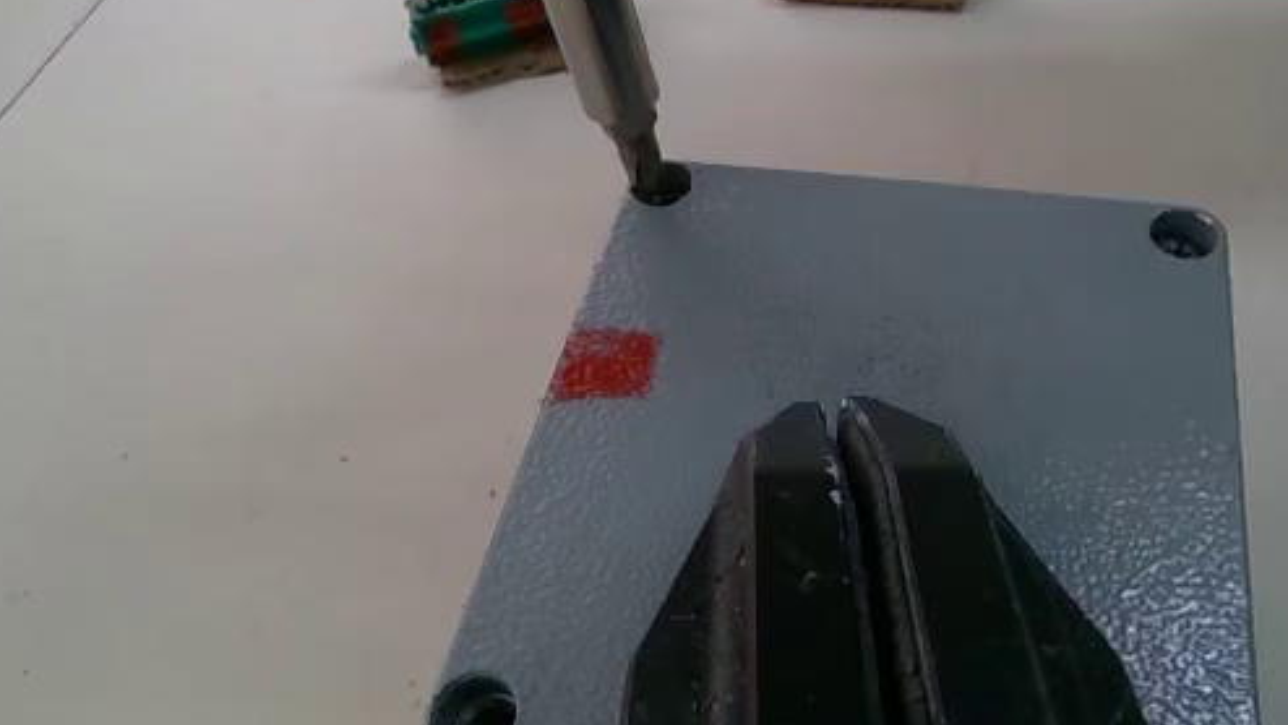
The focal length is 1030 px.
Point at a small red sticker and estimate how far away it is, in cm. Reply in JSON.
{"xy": [608, 363], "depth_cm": 11.2}
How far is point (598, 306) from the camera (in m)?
0.12
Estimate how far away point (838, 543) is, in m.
0.07
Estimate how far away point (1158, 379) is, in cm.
10.5
